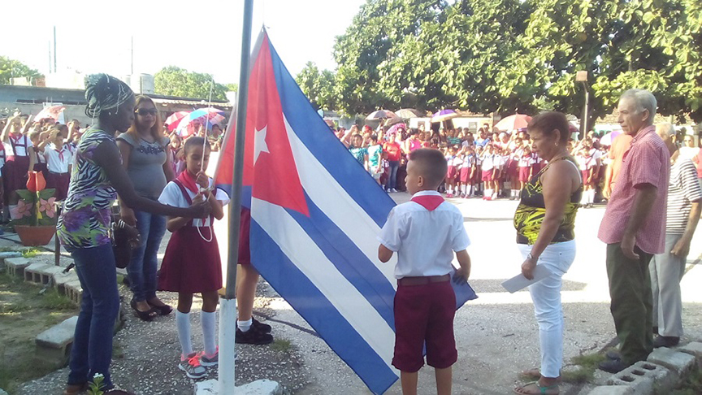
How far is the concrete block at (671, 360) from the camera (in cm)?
381.1
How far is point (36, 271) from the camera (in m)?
6.117
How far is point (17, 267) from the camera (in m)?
6.398
